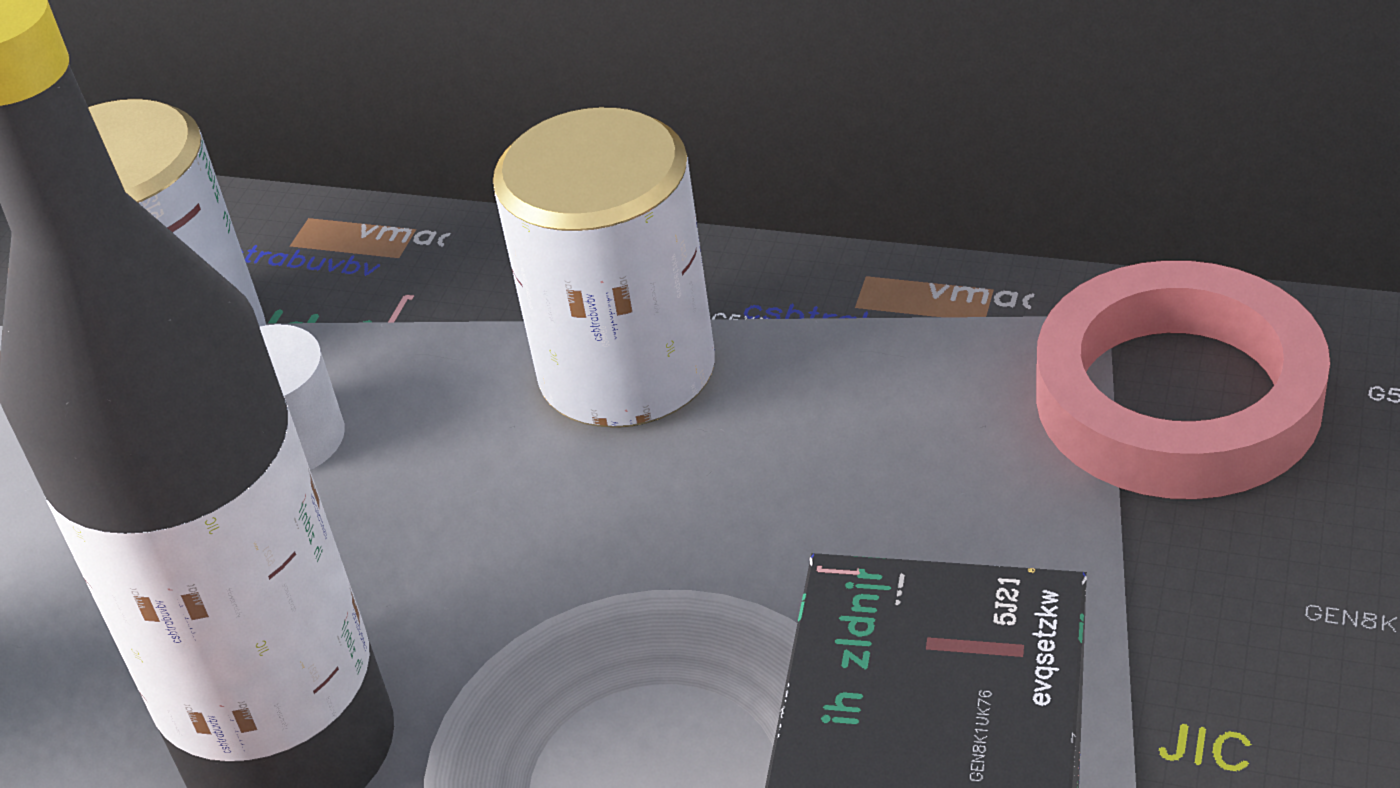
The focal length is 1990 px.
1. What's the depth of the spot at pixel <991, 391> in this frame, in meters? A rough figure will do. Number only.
0.79
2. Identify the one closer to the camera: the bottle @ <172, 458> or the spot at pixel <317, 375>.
bottle @ <172, 458>
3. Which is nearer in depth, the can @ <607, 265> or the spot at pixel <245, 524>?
spot at pixel <245, 524>
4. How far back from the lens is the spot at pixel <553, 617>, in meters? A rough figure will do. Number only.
0.71
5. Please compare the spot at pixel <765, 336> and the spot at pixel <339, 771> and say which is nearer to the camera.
spot at pixel <339, 771>
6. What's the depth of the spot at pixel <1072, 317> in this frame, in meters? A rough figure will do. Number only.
0.78
